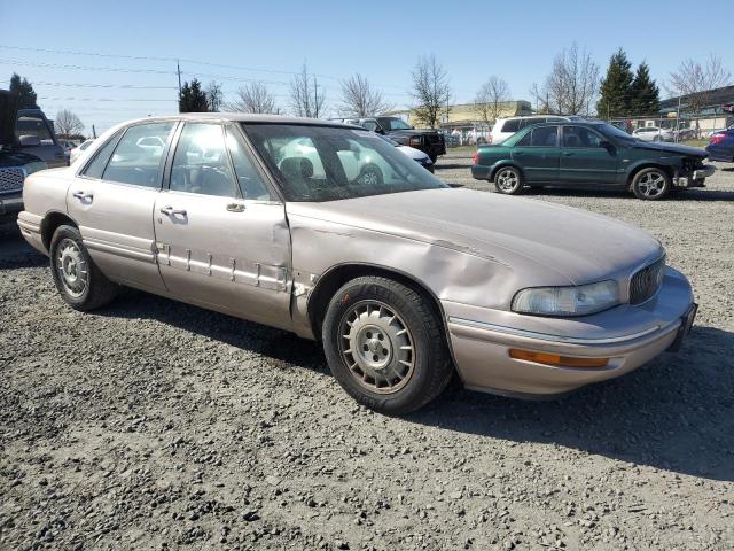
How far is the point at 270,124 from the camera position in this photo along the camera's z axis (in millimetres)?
3826

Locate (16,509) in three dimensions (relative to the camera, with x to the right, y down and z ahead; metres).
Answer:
(-1.41, 0.94, 2.35)

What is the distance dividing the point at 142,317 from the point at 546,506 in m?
3.51

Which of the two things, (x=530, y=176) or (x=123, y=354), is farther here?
(x=530, y=176)

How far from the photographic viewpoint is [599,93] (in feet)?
166

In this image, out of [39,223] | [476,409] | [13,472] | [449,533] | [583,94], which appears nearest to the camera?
[449,533]

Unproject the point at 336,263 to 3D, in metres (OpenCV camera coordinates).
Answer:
(-0.16, -0.06, 3.08)

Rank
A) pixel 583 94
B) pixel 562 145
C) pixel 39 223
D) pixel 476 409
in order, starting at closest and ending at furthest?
pixel 476 409 → pixel 39 223 → pixel 562 145 → pixel 583 94

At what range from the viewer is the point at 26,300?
5.27 metres

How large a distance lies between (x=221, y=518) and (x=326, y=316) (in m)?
1.21

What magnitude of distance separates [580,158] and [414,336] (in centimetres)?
1005

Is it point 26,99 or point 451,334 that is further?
point 26,99

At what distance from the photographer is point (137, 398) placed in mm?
3320

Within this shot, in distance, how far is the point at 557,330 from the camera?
255 cm

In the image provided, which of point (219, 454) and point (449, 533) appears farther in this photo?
point (219, 454)

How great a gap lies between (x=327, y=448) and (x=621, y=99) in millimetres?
56671

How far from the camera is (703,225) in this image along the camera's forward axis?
837 cm

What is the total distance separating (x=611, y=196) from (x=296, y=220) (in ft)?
34.4

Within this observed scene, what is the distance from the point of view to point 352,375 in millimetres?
3191

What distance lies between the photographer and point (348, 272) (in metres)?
3.17

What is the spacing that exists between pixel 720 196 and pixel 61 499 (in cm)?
1251

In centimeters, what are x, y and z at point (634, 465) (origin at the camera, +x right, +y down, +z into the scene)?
(121, 86, 264)

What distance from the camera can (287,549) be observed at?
83.8 inches
